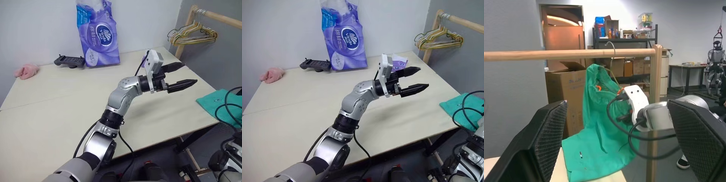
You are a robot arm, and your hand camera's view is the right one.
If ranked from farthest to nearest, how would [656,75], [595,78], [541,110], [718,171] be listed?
[656,75] > [595,78] > [541,110] > [718,171]

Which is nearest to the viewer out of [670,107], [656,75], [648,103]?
[670,107]

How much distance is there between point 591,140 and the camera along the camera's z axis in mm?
465

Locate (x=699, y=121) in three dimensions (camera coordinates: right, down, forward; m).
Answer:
(0.046, 0.015, 0.071)

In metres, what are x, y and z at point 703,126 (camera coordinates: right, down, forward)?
(0.046, 0.017, 0.068)

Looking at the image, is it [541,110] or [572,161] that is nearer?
[541,110]

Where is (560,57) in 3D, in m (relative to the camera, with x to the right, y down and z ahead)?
(-0.142, -0.109, 0.476)

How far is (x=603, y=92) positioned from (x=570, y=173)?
228 millimetres

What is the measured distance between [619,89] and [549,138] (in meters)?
0.35

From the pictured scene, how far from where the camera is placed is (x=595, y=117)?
1.564ft

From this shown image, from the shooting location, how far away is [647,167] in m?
0.64

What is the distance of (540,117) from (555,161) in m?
0.03

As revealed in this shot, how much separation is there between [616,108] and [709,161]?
0.35 metres

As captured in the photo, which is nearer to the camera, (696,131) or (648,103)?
(696,131)

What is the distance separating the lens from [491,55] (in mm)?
449

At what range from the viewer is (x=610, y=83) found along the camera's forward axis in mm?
435

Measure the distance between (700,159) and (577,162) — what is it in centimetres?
38.8

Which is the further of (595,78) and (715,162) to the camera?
(595,78)

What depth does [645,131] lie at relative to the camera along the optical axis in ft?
1.08

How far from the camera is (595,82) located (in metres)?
0.45

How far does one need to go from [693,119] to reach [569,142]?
46.0 centimetres

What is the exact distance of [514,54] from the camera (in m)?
0.47
